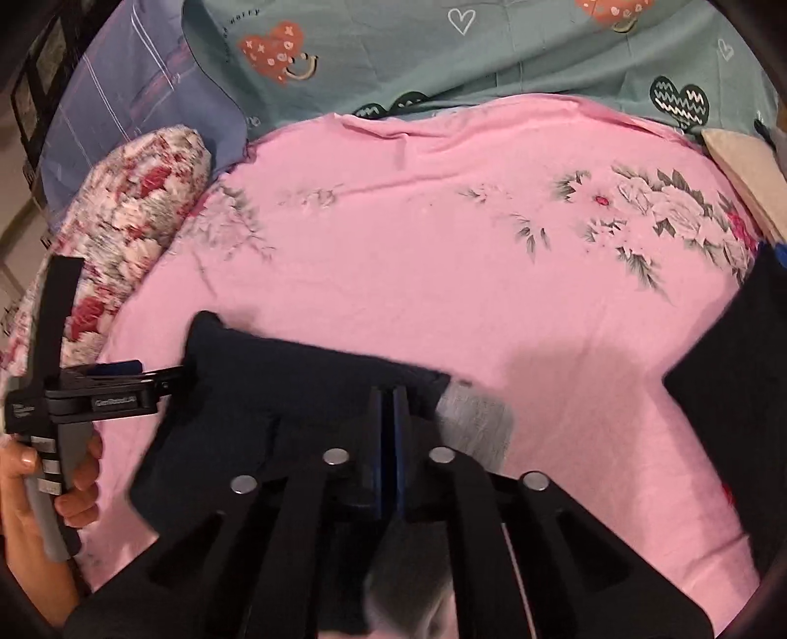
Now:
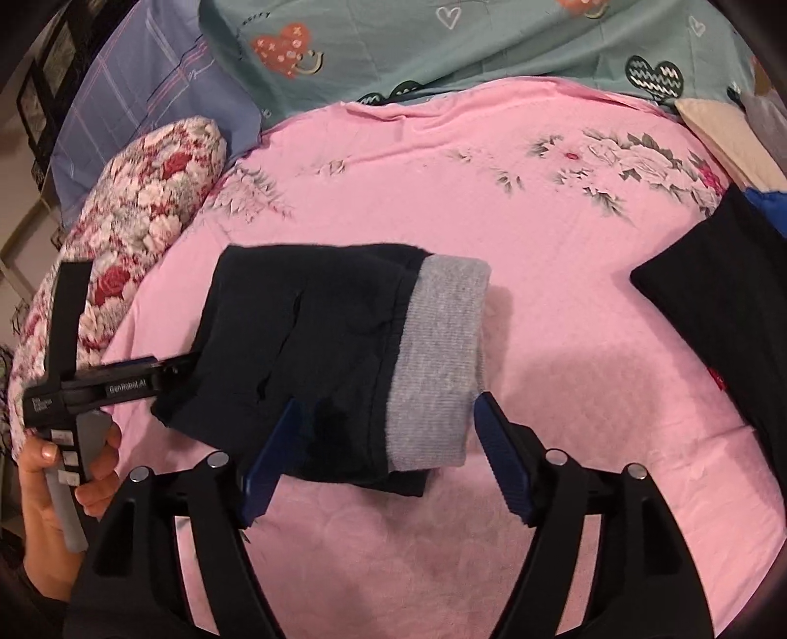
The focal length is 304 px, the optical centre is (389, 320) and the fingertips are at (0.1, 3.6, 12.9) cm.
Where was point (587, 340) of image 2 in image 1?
[609, 467]
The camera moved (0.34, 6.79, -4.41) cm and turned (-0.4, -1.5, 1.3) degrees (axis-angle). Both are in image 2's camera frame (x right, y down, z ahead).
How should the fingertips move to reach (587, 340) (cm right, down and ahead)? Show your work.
Match in image 1: (609, 467)
Lens distortion: too large to triangulate
Depth ≈ 16.6 cm
Right of the camera ≈ 12.8 cm
Down from the camera ≈ 1.3 cm
From the fingertips = (right, down, depth) − fingertips = (12.8, 1.3, 16.6) − (0.1, 3.6, 12.9) = (12.7, -2.3, 3.7) cm
If I closed now, would that point be between the fingertips? no
